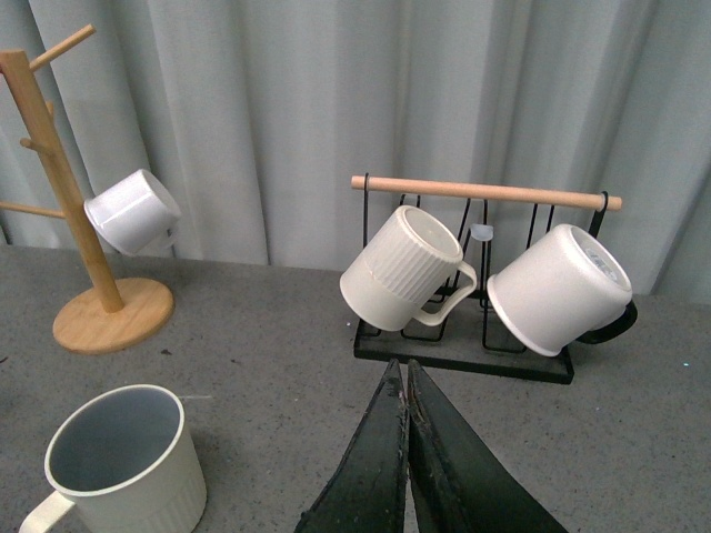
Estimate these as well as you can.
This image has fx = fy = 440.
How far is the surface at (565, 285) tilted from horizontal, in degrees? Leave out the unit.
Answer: 73
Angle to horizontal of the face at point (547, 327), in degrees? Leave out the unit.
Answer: 88
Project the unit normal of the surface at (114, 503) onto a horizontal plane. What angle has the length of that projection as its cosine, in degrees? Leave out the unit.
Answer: 4
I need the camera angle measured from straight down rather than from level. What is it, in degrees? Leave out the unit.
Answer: 58
